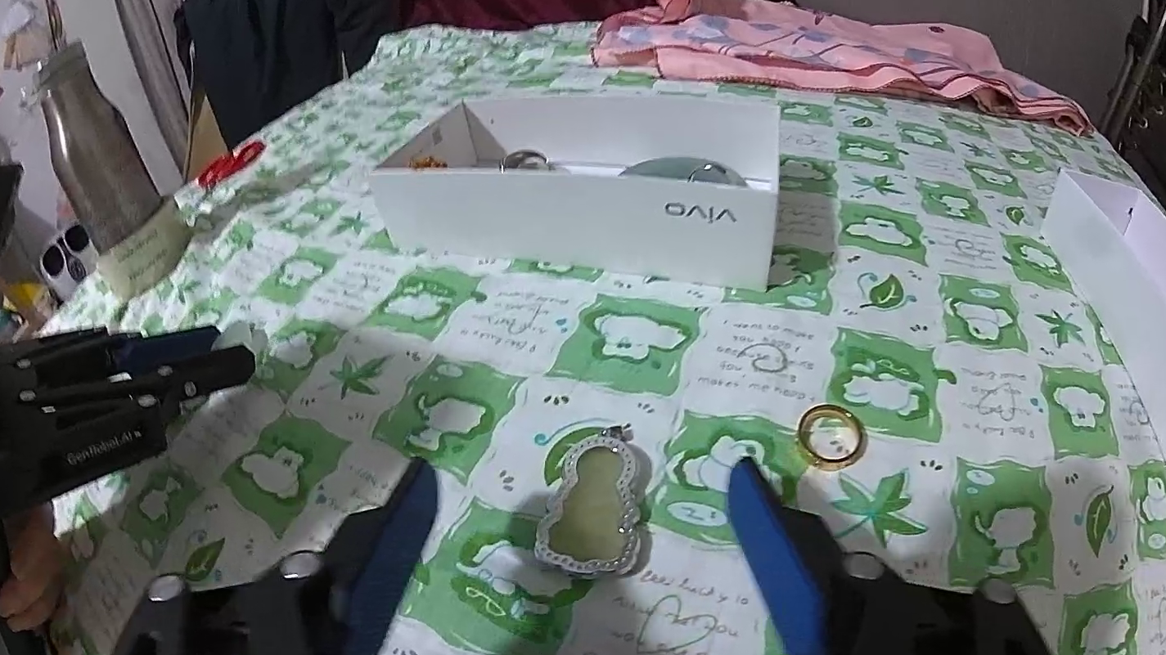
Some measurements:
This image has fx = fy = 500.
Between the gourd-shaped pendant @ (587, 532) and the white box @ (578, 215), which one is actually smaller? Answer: The gourd-shaped pendant
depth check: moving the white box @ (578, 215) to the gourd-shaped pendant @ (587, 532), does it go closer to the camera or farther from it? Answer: Closer
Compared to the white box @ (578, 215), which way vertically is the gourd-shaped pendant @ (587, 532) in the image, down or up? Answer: Down
